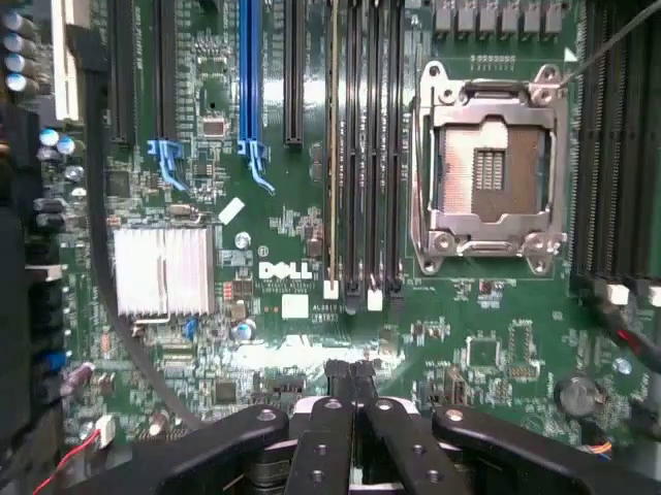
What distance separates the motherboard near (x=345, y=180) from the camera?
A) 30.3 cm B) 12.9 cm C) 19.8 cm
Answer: C)
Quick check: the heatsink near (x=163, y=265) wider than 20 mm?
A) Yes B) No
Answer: A)
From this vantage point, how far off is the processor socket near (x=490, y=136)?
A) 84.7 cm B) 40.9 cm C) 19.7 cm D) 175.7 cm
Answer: C)
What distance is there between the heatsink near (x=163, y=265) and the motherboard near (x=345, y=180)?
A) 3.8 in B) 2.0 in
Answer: A)
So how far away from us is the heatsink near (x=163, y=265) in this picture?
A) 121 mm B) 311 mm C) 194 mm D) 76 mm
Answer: C)
